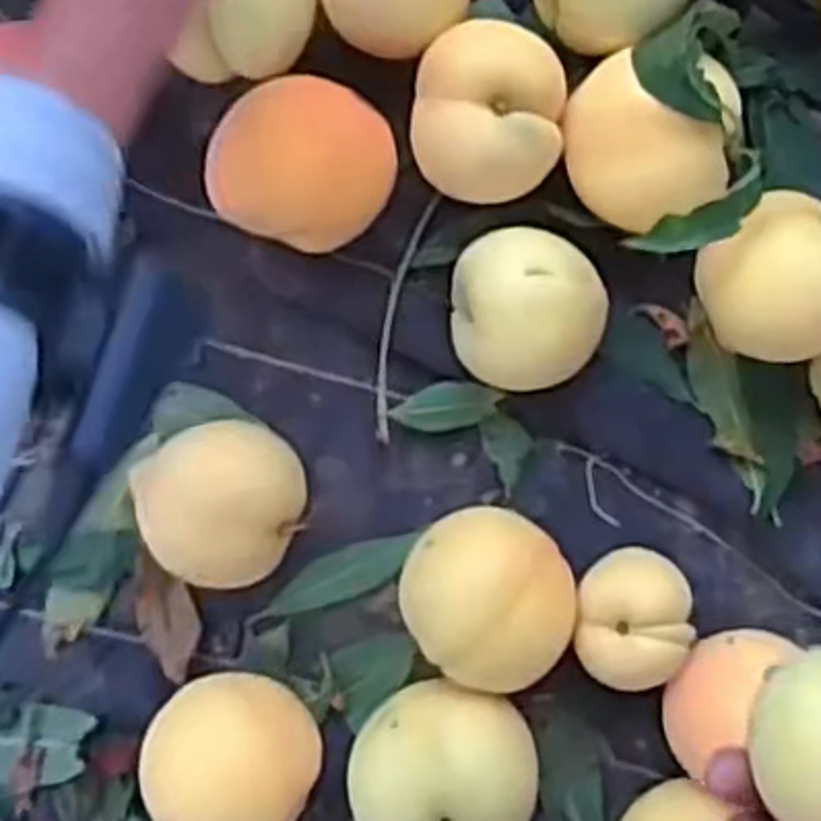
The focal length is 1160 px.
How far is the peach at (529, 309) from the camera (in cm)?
50.9
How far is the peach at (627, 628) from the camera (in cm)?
51.7
